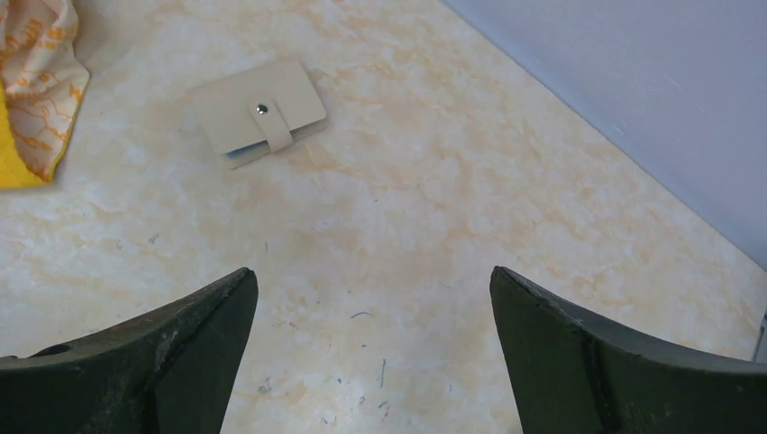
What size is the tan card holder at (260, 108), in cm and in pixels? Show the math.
Real size ≈ 10.4 cm
Edges: (205, 131), (314, 90)
Size in pixels = √((314 − 205)² + (131 − 90)²) = 116 px
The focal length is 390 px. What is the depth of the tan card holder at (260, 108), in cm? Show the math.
Distance from the camera = focal length × real size ÷ size in pixels = 390 × 10.4 ÷ 116 = 35.0 cm
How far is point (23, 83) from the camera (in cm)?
29.8
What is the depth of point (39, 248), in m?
0.301
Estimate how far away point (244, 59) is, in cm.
37.5
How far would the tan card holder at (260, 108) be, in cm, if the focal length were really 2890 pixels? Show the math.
Distance from the camera = focal length × real size ÷ size in pixels = 2890 × 10.4 ÷ 116 = 259.1 cm
